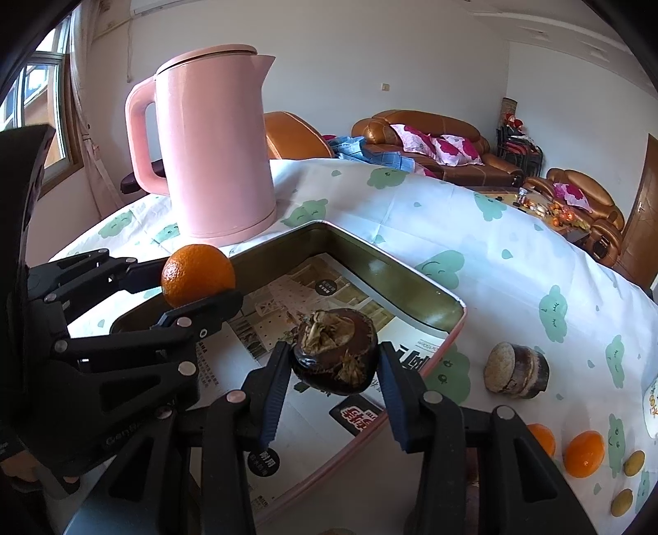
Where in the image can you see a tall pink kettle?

column 218, row 156

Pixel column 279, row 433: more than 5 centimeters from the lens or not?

yes

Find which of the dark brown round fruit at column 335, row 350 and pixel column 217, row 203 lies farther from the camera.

Pixel column 217, row 203 is the more distant one.

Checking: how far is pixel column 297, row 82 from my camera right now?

Its depth is about 177.9 centimeters.

